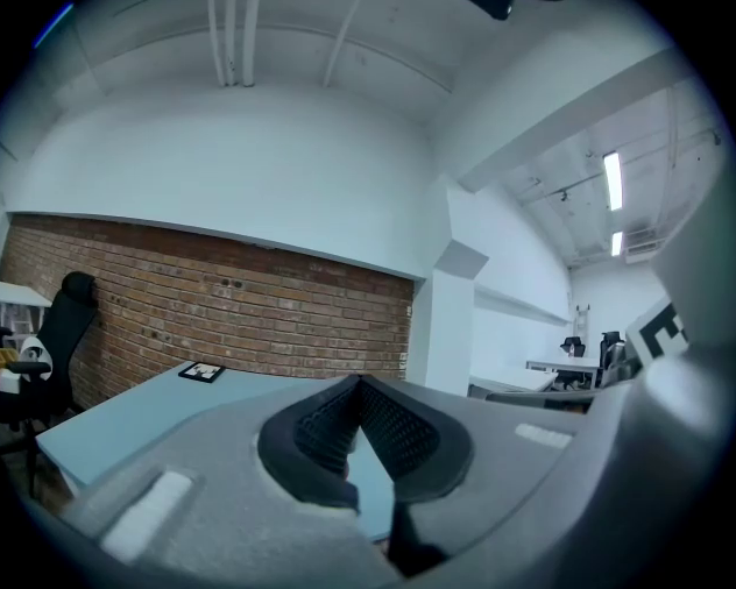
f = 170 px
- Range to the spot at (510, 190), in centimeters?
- 202.1 cm
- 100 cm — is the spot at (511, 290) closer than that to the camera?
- No
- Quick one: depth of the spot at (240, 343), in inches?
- 30.4 in
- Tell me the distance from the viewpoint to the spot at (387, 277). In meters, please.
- 1.150 m
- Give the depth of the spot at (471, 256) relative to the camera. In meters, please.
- 1.053 m
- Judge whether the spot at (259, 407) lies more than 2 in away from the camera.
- Yes
